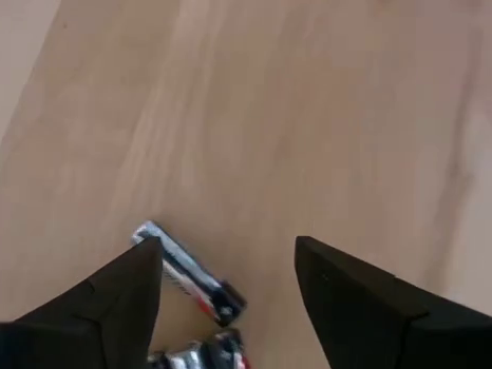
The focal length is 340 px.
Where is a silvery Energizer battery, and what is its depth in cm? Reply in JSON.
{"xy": [221, 300], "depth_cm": 12.6}
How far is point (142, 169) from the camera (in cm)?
13.7
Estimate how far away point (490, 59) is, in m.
0.165
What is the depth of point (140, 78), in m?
0.141
